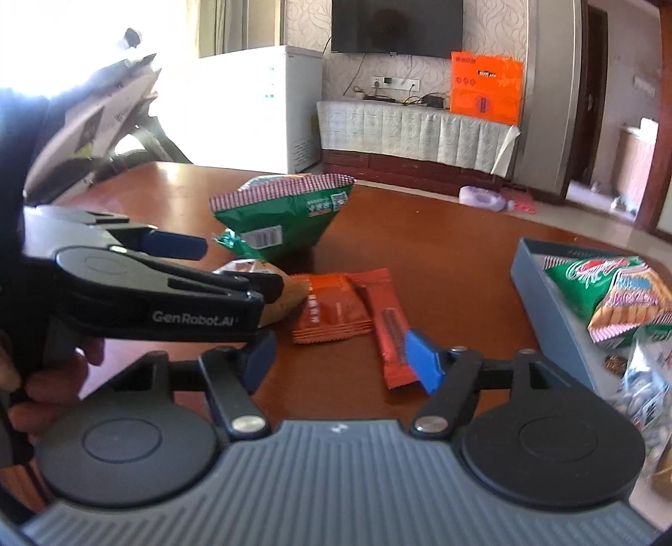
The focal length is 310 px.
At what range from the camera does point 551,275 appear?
0.834 ft

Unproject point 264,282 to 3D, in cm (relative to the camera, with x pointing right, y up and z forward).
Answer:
(-4.7, -1.5, 18.3)

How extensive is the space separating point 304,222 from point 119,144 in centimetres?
119.2

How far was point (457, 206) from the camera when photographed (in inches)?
17.38

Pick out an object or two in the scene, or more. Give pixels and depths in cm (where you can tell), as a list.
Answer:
- grey-blue box (551, 301): 19.8 cm
- green cracker bag (618, 290)
- thin red packet (390, 326): 21.7 cm
- flat orange packet (331, 309): 22.4 cm

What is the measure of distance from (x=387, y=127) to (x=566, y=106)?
130.0cm

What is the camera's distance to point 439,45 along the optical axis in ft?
5.403

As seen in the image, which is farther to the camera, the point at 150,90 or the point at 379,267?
the point at 150,90

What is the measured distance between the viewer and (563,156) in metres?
1.702

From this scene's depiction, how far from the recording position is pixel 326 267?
0.305 m

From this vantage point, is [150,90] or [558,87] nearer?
[150,90]

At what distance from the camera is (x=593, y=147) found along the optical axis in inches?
95.76

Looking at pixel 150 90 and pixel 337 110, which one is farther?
pixel 337 110

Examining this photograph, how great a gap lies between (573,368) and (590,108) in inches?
145.92

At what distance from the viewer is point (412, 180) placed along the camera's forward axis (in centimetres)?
188.7

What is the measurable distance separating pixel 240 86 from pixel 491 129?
1.549 metres

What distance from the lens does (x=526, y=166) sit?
1864 mm

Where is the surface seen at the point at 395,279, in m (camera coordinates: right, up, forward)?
(0.049, -0.020, 0.289)
